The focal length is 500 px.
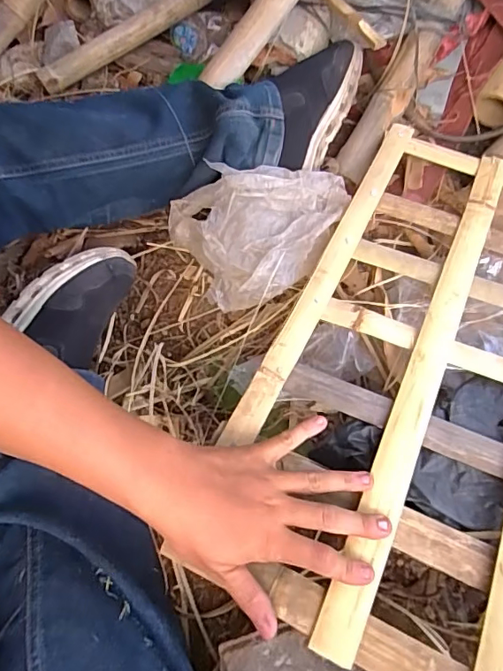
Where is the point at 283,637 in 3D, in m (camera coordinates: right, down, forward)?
(0.022, 0.209, 0.389)

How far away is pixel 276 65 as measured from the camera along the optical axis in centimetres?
71.3

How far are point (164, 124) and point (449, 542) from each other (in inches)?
19.29

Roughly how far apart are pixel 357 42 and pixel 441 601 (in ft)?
2.139

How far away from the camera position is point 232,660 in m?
0.390

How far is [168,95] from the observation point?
0.572 meters

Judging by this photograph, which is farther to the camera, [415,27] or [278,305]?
[415,27]

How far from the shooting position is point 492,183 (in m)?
0.574

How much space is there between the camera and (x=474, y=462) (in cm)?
43.8

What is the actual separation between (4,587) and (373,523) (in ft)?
0.918

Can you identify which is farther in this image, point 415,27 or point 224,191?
point 415,27

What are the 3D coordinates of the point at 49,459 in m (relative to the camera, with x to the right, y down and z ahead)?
(-0.133, 0.078, 0.343)

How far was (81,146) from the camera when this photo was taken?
0.519 meters

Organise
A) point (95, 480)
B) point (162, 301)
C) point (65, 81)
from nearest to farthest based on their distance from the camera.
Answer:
point (95, 480) → point (162, 301) → point (65, 81)

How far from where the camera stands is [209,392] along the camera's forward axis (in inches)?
20.95

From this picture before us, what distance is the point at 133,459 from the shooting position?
35.1 centimetres

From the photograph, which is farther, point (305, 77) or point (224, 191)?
point (305, 77)

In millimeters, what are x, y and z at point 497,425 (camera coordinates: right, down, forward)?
(216, 76, 461)

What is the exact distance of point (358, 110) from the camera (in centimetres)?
67.2

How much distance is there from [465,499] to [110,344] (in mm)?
390

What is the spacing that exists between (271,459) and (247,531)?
0.060 m

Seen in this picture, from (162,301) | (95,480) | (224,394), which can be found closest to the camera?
(95,480)

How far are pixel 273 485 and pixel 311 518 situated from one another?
35mm
